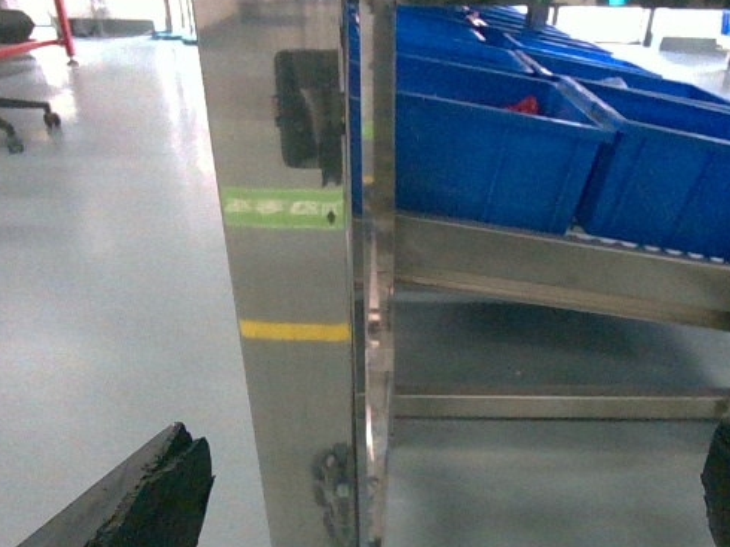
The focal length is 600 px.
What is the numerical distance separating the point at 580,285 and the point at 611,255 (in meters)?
0.061

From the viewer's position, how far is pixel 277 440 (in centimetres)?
21.4

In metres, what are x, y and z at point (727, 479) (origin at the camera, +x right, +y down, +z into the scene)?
(0.057, 0.032, 0.088)

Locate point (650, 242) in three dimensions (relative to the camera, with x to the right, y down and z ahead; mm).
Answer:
(429, -48, 880)

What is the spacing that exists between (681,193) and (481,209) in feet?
0.946

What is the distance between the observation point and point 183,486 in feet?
0.295

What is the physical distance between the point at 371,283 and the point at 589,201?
0.364 metres

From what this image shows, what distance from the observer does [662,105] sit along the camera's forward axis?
1105 mm

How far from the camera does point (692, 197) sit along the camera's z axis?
2.761 feet

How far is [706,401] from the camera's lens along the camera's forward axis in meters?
0.882

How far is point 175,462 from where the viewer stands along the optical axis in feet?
0.285

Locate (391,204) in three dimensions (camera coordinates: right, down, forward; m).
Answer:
(0.031, -0.081, 0.713)

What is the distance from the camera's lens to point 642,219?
2.829ft

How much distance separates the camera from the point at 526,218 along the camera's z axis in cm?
86.7

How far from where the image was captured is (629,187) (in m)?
0.837
